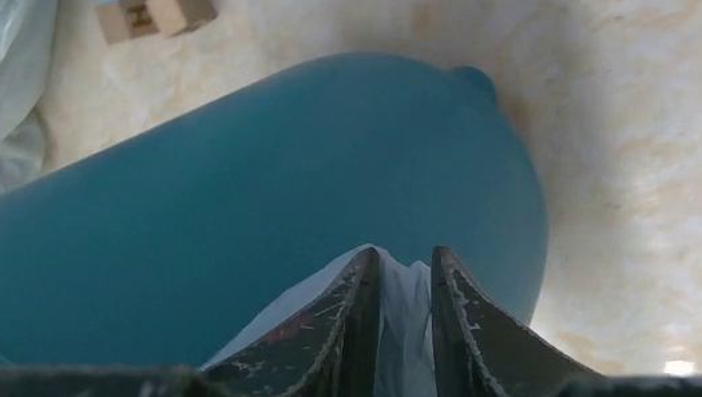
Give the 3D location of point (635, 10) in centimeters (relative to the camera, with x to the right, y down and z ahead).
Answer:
(14.8, -9.8, 28.1)

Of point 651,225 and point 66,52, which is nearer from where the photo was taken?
point 651,225

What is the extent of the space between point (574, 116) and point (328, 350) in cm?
28.1

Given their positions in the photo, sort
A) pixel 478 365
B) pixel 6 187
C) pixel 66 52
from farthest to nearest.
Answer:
pixel 6 187, pixel 66 52, pixel 478 365

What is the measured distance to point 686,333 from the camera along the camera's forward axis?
0.34 m

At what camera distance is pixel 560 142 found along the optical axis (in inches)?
13.06

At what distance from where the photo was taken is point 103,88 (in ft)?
1.78

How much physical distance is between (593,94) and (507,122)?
0.05 m

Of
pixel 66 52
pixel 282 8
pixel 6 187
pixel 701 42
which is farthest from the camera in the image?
pixel 6 187

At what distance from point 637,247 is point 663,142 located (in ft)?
0.23

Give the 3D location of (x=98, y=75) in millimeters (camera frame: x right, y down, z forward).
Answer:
(-223, -110, 539)

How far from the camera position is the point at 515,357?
77mm

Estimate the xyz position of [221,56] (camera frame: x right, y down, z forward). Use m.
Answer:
(-0.097, -0.108, 0.451)

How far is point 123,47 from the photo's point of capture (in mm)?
505

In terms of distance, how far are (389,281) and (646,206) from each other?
244 millimetres

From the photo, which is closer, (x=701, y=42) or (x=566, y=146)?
(x=701, y=42)

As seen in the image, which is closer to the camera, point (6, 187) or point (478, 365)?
point (478, 365)

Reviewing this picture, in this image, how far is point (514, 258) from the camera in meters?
0.26

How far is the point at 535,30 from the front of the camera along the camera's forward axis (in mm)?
313

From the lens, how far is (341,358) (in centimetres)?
7.9

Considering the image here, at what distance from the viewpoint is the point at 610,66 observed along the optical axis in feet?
0.98

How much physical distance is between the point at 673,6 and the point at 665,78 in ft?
0.12

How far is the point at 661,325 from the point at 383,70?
23.5 cm
